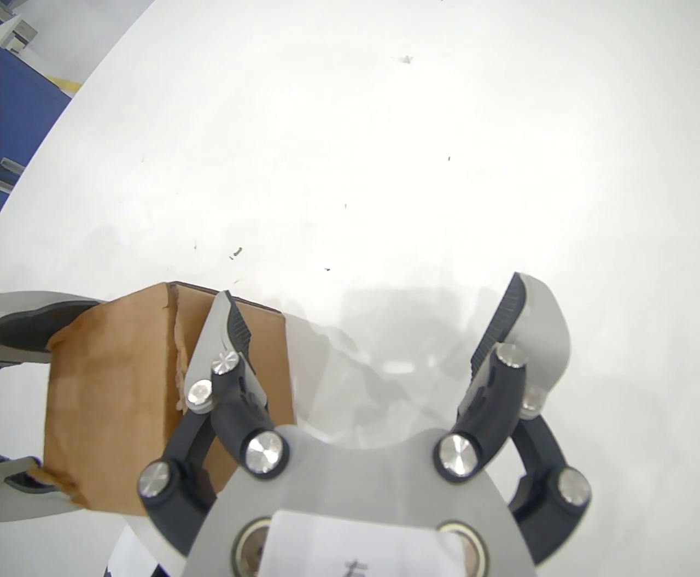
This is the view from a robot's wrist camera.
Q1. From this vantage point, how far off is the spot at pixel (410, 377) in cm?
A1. 15

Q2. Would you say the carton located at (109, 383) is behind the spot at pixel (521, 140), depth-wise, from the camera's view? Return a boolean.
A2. False

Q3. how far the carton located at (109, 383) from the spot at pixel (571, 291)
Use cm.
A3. 22

